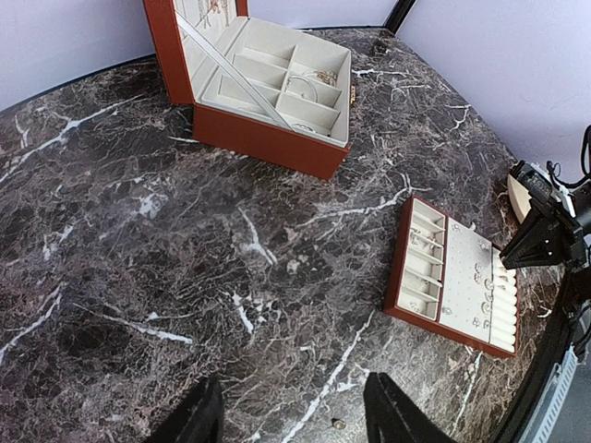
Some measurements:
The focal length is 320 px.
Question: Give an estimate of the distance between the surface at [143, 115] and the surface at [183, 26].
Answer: 15.7 centimetres.

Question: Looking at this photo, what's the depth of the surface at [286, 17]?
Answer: 53.7 centimetres.

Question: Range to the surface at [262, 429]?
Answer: 23.6 centimetres.

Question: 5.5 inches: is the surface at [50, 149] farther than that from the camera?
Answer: Yep.

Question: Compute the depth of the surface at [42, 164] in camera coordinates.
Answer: 28.4 centimetres.

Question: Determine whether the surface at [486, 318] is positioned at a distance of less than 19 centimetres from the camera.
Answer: Nope.

